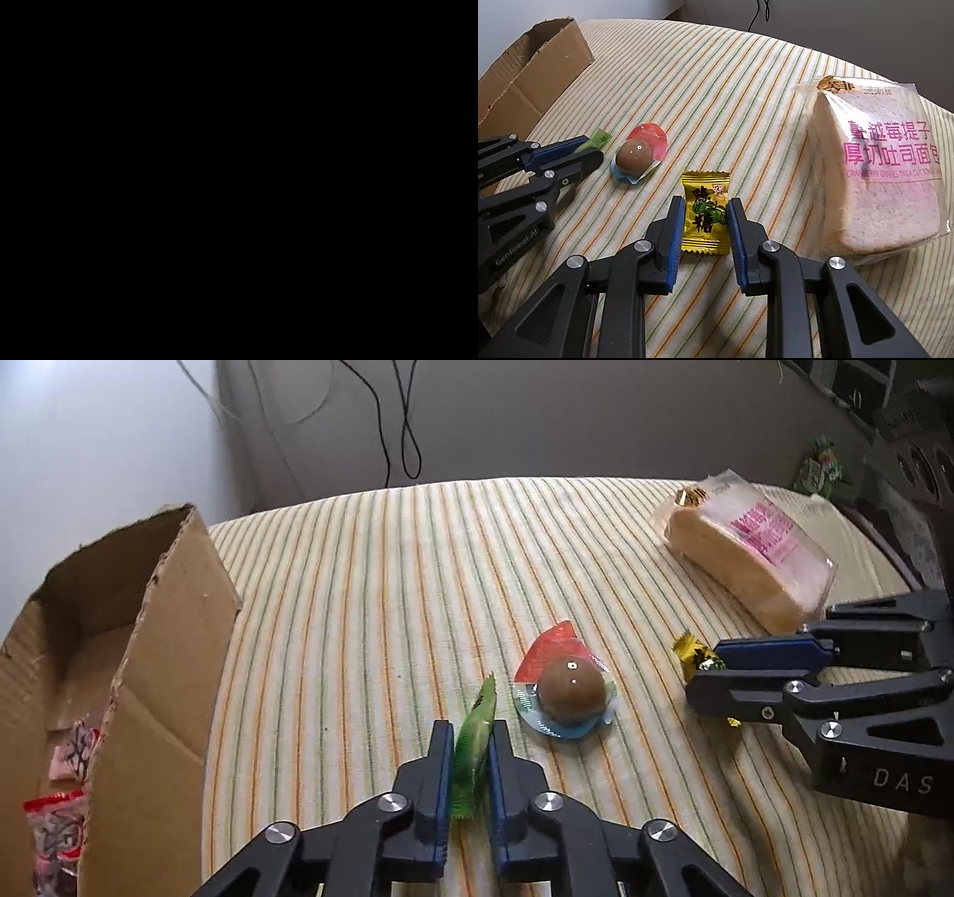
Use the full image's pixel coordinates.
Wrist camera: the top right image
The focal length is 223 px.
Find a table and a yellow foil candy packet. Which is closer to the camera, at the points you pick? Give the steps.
Table: at (737, 71), depth ≈ 18.7 cm
Yellow foil candy packet: at (705, 212), depth ≈ 11.9 cm
Depths: 11.9 < 18.7
Closer: yellow foil candy packet
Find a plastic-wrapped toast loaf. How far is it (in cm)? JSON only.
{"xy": [878, 172], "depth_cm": 8.7}
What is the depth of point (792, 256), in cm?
7.0
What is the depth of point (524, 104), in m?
0.173
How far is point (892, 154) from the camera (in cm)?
8.8
